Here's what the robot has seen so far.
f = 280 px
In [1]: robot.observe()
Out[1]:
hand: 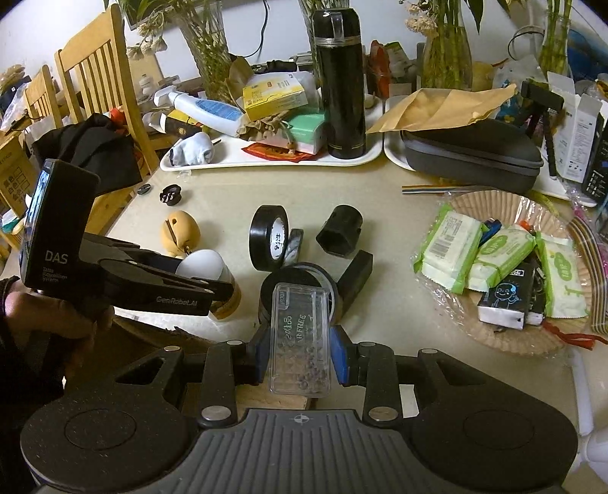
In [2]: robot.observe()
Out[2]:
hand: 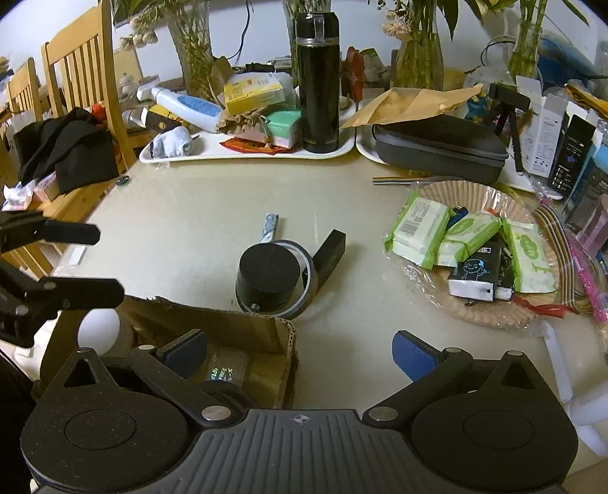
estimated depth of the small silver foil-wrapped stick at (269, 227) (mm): 349
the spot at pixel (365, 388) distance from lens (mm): 234
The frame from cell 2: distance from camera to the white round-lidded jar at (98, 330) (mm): 208
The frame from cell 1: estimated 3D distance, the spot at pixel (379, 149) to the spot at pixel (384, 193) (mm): 92
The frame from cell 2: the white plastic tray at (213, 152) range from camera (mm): 489
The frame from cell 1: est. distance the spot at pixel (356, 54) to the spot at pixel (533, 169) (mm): 279
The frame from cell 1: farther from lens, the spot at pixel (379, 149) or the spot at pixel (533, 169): spot at pixel (379, 149)
